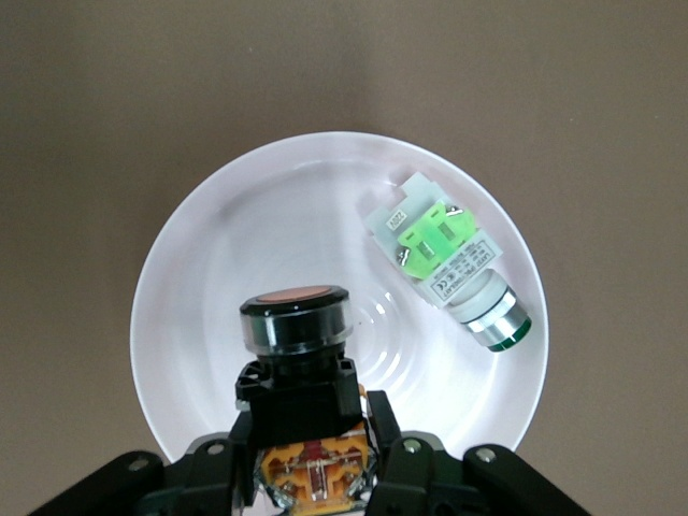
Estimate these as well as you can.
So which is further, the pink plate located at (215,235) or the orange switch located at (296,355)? The pink plate.
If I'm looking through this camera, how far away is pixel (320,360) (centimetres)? 12.4 cm.
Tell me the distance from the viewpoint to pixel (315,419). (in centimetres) 12.1 cm.
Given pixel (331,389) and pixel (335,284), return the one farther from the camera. Pixel (335,284).
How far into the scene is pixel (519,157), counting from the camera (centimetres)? 19.7 cm.
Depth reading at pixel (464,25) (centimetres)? 19.3 cm.
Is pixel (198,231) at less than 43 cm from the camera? Yes.
